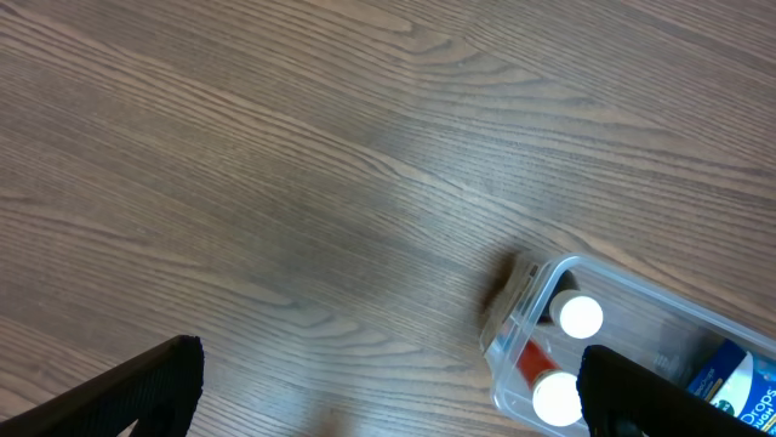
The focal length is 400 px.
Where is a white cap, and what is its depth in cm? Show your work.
Pixel: (575, 308)
Edge pixels: (557, 295), (596, 331)
Size in pixels = √((596 − 557)² + (331 − 295)²) = 53 px
Physical size ≈ 3.4 cm
Distance from the camera = focal length × physical size ÷ size in pixels = 400 × 3.4 ÷ 53 = 25.7 cm
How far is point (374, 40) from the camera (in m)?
0.36
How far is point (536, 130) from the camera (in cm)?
36.9
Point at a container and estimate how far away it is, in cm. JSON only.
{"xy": [661, 329], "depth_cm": 38.5}
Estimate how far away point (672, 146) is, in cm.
37.2
